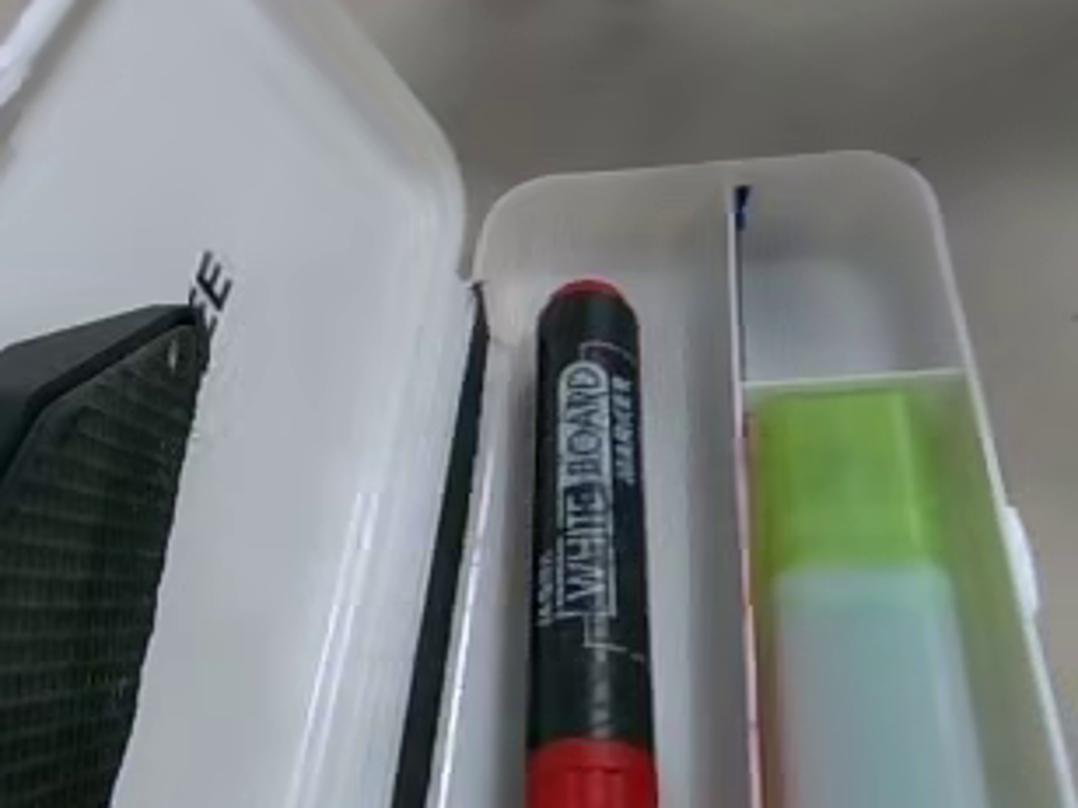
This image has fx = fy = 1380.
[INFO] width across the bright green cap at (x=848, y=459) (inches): 1.2
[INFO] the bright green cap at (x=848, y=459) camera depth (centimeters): 22.0
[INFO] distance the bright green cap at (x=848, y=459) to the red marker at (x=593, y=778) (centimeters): 7.0
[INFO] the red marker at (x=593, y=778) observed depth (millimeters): 176
